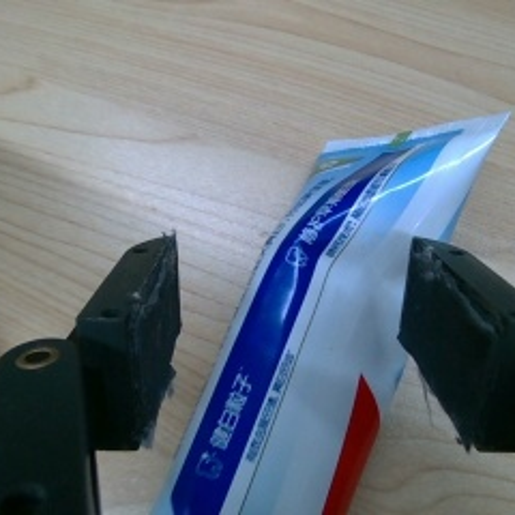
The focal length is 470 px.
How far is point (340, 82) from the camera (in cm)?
16.6
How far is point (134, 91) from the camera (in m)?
0.166
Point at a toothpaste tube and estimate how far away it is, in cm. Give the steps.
Location: (282, 432)
Endpoints: (252, 280), (395, 340)
Size in the image = sqrt((395 - 252)^2 + (340 - 280)^2) = 155 px
Physical size: about 3.3 cm
Distance from the camera = focal length * physical size / size in the image = 470 * 3.3 / 155 = 10.0 cm
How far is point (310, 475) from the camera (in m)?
0.097
